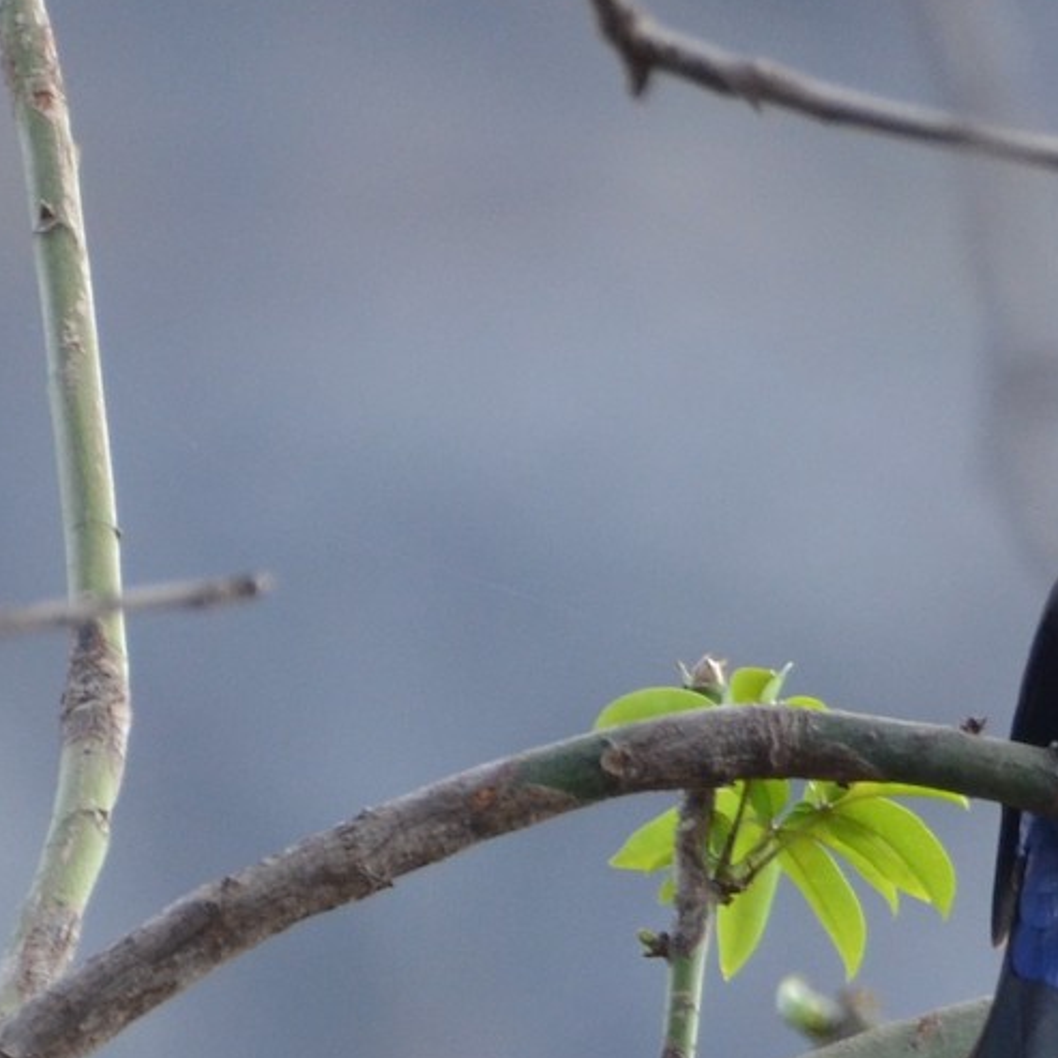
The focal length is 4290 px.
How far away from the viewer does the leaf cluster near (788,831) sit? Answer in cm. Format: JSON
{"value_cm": 118.2}
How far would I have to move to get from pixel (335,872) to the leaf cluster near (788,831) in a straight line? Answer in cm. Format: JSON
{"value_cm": 20.9}
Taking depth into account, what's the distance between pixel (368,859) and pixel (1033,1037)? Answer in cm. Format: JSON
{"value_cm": 53.2}
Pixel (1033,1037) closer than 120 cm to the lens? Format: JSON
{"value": false}
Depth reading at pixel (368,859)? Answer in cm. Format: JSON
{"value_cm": 99.8}
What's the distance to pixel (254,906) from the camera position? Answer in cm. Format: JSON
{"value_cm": 98.9}
